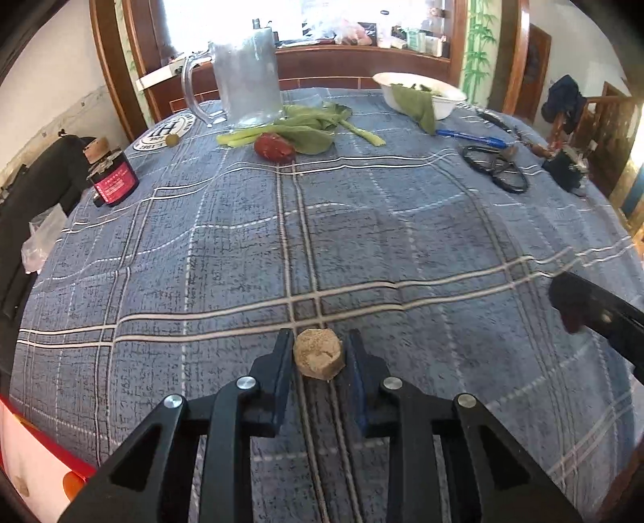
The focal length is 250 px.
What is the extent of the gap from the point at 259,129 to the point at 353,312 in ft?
0.787

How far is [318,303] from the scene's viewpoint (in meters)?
0.140

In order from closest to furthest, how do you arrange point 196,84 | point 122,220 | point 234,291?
point 234,291
point 122,220
point 196,84

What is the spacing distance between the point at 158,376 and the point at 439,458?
6.32 inches

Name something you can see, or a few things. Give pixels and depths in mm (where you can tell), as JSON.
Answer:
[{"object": "red tray", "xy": [36, 466]}, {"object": "green leaves", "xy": [305, 128], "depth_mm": 231}, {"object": "table", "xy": [402, 250], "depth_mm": 158}, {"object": "glass mug", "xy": [245, 76]}]

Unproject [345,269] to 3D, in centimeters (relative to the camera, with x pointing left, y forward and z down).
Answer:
(-1.5, 15.2, -0.2)

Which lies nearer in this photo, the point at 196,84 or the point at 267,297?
the point at 267,297

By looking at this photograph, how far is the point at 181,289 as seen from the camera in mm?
148

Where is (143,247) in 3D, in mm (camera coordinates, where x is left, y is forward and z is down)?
(152, 174, -21)

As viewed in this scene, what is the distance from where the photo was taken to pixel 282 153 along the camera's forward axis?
0.719ft

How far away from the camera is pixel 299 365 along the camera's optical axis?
111mm

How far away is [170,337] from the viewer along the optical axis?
12.9 cm

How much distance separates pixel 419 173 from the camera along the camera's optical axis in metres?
0.211

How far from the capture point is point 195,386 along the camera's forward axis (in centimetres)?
11.4

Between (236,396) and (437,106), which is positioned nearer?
(236,396)

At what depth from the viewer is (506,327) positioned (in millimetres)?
122

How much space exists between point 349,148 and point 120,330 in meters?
0.269

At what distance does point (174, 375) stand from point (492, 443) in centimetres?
15.1
